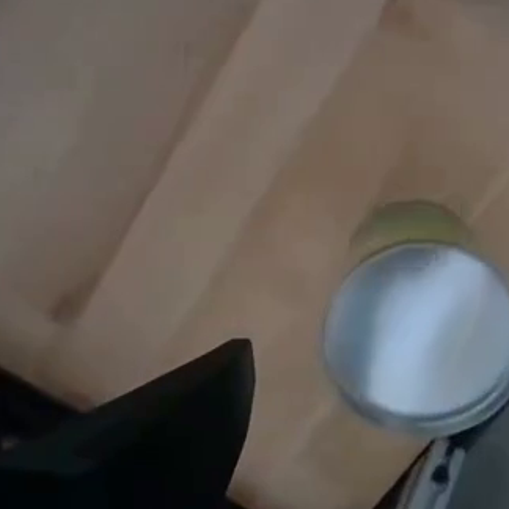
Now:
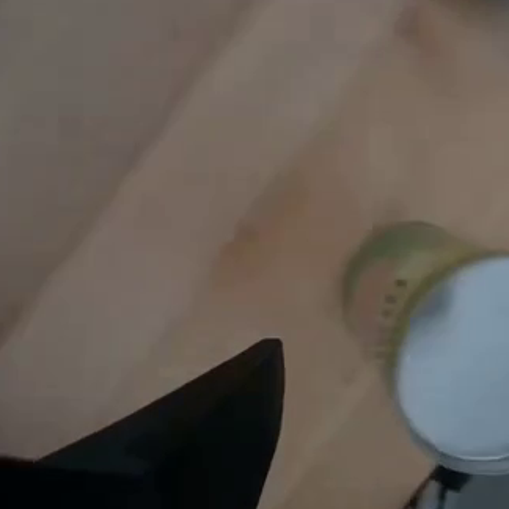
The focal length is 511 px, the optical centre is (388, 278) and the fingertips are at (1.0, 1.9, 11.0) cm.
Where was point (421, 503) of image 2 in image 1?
[430, 457]
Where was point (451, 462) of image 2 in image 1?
[403, 420]
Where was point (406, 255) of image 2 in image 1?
[371, 237]
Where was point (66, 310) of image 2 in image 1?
[129, 276]
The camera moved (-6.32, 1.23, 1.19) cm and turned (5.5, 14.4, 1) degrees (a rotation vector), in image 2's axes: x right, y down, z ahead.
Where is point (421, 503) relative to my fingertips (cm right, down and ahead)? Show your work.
Same point in image 1: (430, 457)
Lens distortion: small
Corrected for the turn = (430, 457) rotated by (-5.5, -14.4, -1) degrees = (303, 517)
Disparity in x = 303 - 421 = -118 px
Pixels from centre = 303 - 388 = -85 px
Depth = (focal length · move right - pixels from centre · move ahead) / disparity = (511 · (-6.32) - (-85) · 1.19) / (-118) = (-3229.52 - (-101.15)) / (-118) = -3128.37 / (-118) = 26.5 cm
Right of the camera ≈ 1.8 cm
Down from the camera ≈ 11.8 cm
From the fingertips = (right, down, depth) - fingertips = (1.8, 11.8, 26.5) - (1.0, 1.9, 11.0) = (0.8, 9.9, 15.5) cm
Between the fingers? no
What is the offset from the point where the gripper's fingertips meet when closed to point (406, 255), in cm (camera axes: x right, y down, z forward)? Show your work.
Same point in image 1: (371, 237)
Lens distortion: small
Corrected for the turn = (371, 237) rotated by (-5.5, -14.4, -1) degrees = (238, 287)
Disparity in x = 238 - 406 = -168 px
Pixels from centre = 238 - 388 = -150 px
Depth = (focal length · move right - pixels from centre · move ahead) / disparity = (511 · (-6.32) - (-150) · 1.19) / (-168) = (-3229.52 - (-178.5)) / (-168) = -3051.02 / (-168) = 18.2 cm
Right of the camera = (x - centre x) · depth / focal length = (406 - 388) · 18.2 / 511 = 0.6 cm
Down from the camera = (y - centre y) · depth / focal length = (255 - 278) · 18.2 / 511 = -0.8 cm
From the fingertips = (right, down, depth) - fingertips = (0.6, -0.8, 18.2) - (1.0, 1.9, 11.0) = (-0.4, -2.7, 7.2) cm
Between the fingers? no
